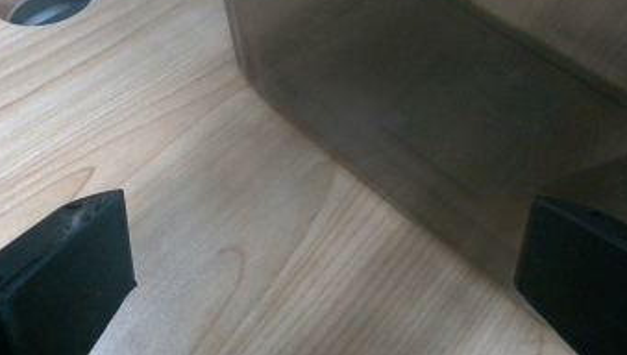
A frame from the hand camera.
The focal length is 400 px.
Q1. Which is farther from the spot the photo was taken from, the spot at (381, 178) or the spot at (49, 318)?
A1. the spot at (381, 178)

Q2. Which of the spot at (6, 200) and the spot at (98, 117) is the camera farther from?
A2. the spot at (98, 117)

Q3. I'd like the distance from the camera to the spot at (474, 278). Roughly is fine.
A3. 14 cm

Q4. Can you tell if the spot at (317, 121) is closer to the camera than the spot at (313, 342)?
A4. no

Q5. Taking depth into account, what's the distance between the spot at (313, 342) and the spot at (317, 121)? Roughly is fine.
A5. 8 cm

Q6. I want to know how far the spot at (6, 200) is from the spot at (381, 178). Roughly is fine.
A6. 14 cm

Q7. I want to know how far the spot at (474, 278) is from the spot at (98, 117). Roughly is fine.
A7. 16 cm

